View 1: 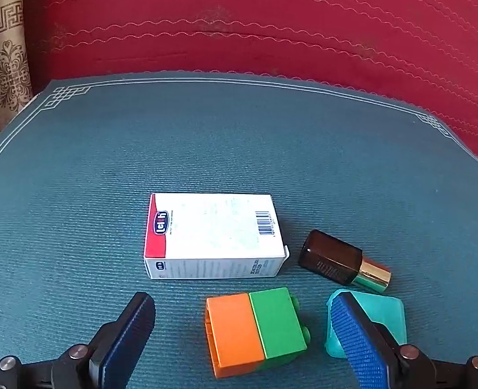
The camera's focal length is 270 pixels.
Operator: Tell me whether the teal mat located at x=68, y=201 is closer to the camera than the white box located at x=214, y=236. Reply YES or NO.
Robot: NO.
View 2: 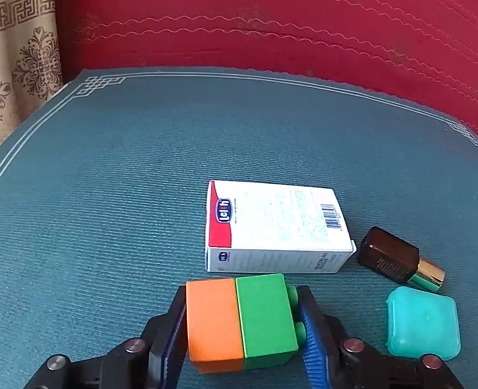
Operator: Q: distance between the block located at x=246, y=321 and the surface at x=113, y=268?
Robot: 8.4 cm.
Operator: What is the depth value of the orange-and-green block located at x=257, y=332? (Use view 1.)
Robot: 10.0 cm.
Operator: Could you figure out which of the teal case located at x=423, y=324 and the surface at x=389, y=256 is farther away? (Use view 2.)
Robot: The surface at x=389, y=256.
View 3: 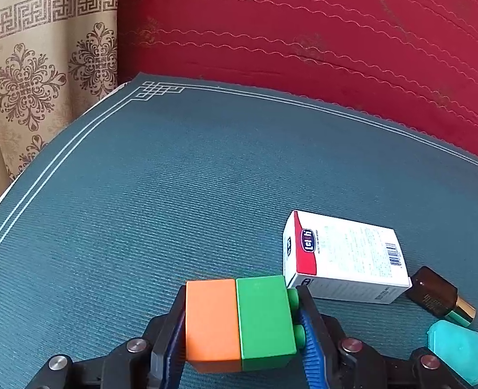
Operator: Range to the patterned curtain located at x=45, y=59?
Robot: 28.7 cm.
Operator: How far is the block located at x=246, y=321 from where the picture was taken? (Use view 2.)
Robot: 8.6 cm.
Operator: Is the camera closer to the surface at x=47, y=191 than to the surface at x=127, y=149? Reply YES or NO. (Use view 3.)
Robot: YES.
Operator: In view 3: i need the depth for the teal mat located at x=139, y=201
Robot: 18.9 cm.
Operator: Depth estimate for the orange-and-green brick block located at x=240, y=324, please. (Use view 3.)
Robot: 8.4 cm.
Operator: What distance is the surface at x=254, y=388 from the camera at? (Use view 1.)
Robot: 10.5 cm.
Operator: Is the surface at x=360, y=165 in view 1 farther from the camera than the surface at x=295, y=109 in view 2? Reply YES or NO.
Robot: NO.
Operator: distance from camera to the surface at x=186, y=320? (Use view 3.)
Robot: 8.5 cm.
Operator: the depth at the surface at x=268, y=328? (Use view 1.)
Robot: 10.2 cm.
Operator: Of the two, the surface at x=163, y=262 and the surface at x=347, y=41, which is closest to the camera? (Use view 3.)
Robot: The surface at x=163, y=262.
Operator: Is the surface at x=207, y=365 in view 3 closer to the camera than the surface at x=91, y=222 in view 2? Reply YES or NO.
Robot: YES.
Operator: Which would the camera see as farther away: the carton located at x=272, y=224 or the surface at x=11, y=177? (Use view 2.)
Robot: The surface at x=11, y=177.
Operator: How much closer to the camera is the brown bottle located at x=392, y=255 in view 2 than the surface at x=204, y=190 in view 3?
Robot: 7.1 cm.
